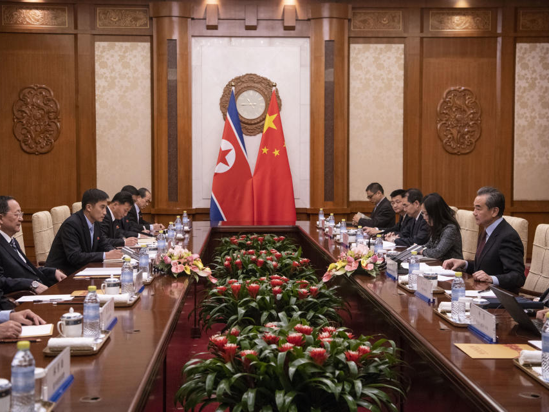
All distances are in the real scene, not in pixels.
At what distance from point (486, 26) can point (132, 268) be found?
6718mm

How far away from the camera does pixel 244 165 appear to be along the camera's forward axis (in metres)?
7.96

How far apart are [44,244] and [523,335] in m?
3.83

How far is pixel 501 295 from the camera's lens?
7.54 ft

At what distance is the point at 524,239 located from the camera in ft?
13.2

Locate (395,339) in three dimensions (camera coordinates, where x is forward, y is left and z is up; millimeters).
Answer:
(2818, -556, -614)

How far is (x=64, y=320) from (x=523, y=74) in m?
7.57

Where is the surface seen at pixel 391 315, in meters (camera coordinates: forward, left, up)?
(2.60, -0.50, -0.47)

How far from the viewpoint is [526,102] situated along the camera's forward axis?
8.11 meters

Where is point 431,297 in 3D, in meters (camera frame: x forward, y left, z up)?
(2.76, -0.71, -0.41)

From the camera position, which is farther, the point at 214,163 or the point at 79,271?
the point at 214,163

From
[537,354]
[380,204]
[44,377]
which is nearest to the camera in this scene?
[44,377]

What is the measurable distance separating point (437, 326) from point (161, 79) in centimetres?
613

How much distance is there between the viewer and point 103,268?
12.2 ft

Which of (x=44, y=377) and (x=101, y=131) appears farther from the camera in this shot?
(x=101, y=131)

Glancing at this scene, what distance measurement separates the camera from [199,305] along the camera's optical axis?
421 cm

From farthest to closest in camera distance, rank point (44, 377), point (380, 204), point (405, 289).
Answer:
1. point (380, 204)
2. point (405, 289)
3. point (44, 377)

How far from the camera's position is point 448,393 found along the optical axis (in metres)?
2.06

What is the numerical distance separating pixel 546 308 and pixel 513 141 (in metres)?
6.12

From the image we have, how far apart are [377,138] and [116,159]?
11.3ft

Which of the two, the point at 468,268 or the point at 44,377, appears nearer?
the point at 44,377

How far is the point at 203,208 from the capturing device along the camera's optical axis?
26.4 ft

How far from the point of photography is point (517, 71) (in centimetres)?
809
